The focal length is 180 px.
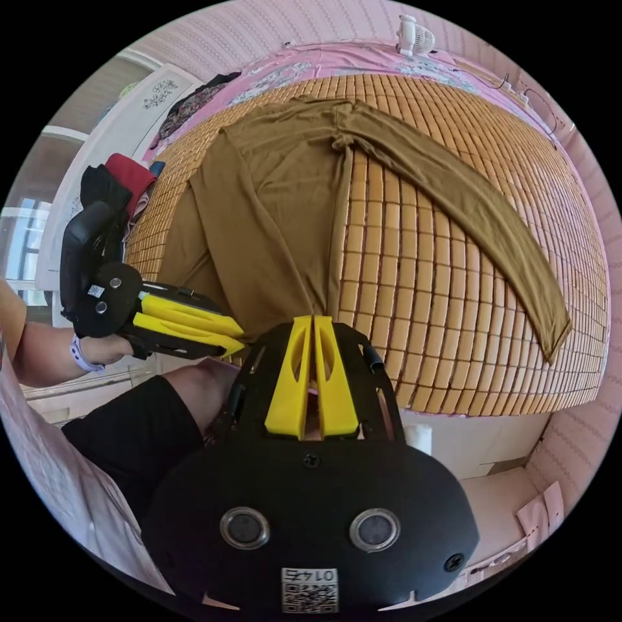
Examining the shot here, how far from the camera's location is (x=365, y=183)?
0.208 meters

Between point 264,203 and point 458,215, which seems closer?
point 458,215

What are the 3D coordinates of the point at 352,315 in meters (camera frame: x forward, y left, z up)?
(0.219, -0.048, 0.002)

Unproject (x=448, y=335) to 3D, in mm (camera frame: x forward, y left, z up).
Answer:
(185, -164, -22)

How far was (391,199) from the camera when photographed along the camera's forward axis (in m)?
0.200

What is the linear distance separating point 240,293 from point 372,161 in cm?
28.5

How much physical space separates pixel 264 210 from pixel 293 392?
276mm

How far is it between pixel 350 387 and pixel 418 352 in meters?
0.168

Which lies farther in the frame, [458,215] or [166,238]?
[166,238]

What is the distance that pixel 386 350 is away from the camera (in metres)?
0.208

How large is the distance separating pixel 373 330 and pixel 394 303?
0.041 m

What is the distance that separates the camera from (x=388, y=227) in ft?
0.667

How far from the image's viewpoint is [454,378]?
0.181 meters

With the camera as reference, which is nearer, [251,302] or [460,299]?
[460,299]

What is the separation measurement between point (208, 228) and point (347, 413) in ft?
1.212

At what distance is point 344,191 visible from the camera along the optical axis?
0.214 metres

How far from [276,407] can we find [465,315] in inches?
9.24

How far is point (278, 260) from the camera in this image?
0.799 feet

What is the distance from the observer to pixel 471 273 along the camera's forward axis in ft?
0.567

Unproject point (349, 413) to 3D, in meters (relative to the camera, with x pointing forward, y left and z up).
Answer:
(0.062, -0.014, -0.035)

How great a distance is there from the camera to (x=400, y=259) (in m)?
0.201
